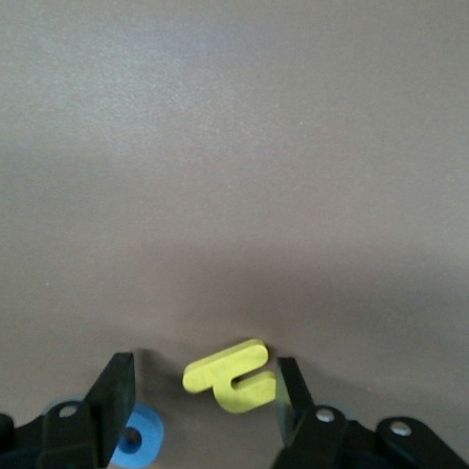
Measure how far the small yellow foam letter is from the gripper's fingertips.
1.0 cm
